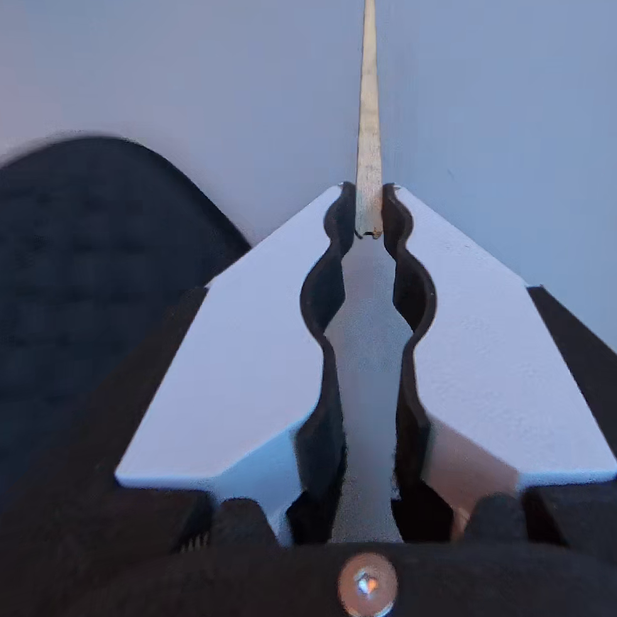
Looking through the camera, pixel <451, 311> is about 8.8 centimetres away.
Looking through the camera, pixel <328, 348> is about 8.6 centimetres away.
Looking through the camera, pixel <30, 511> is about 7.0 centimetres away.
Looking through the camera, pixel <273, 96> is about 20.5 centimetres away.
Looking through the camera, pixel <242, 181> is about 19.7 centimetres away.
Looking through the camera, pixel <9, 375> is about 17.0 centimetres away.
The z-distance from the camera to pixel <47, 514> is 6.9 centimetres.
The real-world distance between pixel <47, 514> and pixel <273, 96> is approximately 17.8 centimetres.
